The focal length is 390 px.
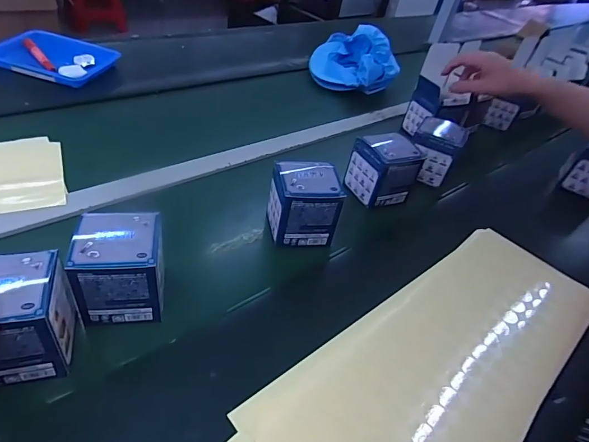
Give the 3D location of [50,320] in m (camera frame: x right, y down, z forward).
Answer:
(-0.208, 0.084, 0.318)

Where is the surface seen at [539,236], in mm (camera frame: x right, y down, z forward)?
(494, 31, 823)

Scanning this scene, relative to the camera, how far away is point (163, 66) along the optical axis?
3.061ft

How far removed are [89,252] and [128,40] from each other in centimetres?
83.0

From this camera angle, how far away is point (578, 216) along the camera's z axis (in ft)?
2.448

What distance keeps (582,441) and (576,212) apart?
0.387 metres

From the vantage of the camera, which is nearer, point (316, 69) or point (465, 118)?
point (465, 118)

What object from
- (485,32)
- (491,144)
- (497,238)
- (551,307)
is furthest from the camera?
(485,32)

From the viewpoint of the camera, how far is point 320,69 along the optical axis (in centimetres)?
101.6

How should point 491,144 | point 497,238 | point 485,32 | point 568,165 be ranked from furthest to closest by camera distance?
point 485,32 → point 491,144 → point 568,165 → point 497,238

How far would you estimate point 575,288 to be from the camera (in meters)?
0.567

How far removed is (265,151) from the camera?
72.5 centimetres

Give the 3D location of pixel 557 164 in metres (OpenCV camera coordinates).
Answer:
(0.533, -0.115, 0.829)

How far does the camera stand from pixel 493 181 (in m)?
0.992

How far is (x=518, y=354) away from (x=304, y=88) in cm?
81.1

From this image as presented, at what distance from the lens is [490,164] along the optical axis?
3.312ft

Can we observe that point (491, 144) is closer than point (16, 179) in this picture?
No

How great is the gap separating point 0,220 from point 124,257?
9.73 inches

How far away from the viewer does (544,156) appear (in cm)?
87.2

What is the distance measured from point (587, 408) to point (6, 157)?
31.81 inches

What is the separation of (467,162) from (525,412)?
0.774 metres

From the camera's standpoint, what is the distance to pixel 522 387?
1.444ft

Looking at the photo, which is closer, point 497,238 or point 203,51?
point 497,238
